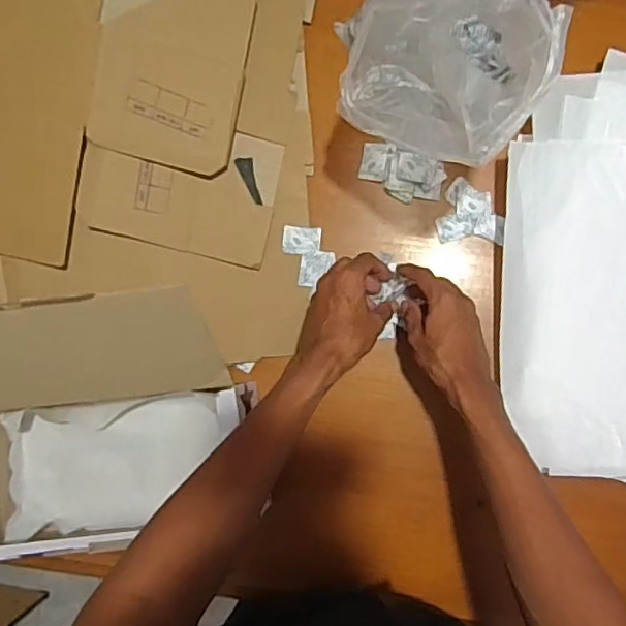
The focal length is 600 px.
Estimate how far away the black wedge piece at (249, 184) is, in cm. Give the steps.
Endpoints: (244, 156), (255, 204)
Real size: about 5.3 cm
Size in pixels = sqrt((255 - 244)^2 + (204 - 156)^2) = 49 px
Distance from the camera = focal length * real size / size in pixels = 600 * 5.3 / 49 = 64.9 cm
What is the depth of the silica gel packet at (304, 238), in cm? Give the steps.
Endpoints: (281, 239), (321, 239)
Real size: about 4.4 cm
Size in pixels = 321 - 281 = 40 px
Distance from the camera = focal length * real size / size in pixels = 600 * 4.4 / 40 = 66.0 cm
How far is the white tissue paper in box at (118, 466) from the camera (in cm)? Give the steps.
Endpoints: (7, 451), (236, 426)
Real size: about 26.4 cm
Size in pixels = sqrt((236 - 7)^2 + (451 - 426)^2) = 230 px
Distance from the camera = focal length * real size / size in pixels = 600 * 26.4 / 230 = 68.9 cm
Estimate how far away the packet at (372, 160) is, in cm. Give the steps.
Endpoints: (374, 142), (374, 183)
Real size: about 4.5 cm
Size in pixels = 183 - 142 = 41 px
Distance from the camera = focal length * real size / size in pixels = 600 * 4.5 / 41 = 65.9 cm
